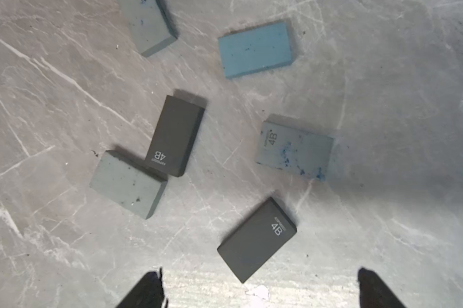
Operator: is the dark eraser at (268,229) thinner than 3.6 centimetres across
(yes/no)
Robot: yes
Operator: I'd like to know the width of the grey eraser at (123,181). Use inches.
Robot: My estimate is 1.0 inches.
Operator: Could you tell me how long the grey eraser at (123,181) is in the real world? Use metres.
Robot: 0.047 metres or so.
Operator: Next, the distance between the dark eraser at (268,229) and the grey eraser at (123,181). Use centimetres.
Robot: About 9.6 centimetres.
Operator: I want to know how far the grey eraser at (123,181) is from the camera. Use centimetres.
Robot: 19.2 centimetres, roughly.
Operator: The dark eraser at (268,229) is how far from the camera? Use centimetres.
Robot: Somewhere near 18.0 centimetres.
